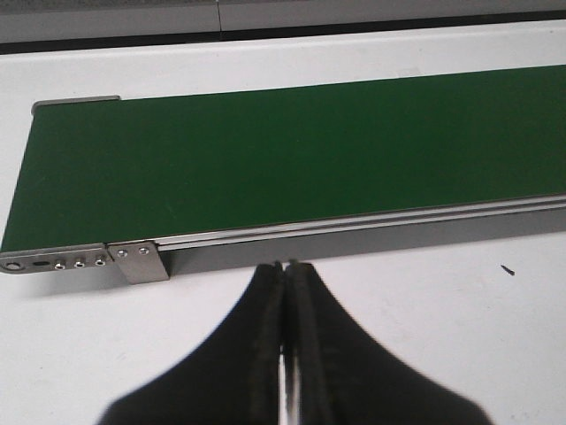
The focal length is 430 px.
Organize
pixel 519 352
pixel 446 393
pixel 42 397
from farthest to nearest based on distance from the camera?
1. pixel 519 352
2. pixel 42 397
3. pixel 446 393

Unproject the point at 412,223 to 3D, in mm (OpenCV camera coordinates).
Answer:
(106, 25, 357)

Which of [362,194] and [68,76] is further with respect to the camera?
[68,76]

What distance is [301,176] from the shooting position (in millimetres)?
358

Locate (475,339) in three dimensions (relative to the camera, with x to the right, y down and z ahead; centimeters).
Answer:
(15.7, 12.0, 35.7)

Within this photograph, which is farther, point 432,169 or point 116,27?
point 116,27

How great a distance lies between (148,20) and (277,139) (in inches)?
10.90

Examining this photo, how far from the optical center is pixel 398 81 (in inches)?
16.64

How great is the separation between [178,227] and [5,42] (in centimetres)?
39.6

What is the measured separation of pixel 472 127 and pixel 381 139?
84 mm

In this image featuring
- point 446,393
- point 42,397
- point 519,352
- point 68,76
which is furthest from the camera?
point 68,76

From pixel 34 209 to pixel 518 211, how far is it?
15.26 inches

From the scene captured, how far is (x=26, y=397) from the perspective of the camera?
0.324 meters

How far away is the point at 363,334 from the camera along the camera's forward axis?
7.9 centimetres

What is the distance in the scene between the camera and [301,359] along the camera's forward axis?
0.074 m

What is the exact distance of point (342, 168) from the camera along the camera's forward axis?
14.30 inches

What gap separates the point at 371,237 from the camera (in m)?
0.408

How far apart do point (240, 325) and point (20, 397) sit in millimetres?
330

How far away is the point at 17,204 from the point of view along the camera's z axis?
0.338m

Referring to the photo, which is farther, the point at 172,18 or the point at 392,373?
the point at 172,18

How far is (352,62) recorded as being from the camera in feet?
1.792

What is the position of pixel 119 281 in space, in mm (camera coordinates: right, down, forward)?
(-142, 76, 378)

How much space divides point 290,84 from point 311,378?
48.1 centimetres
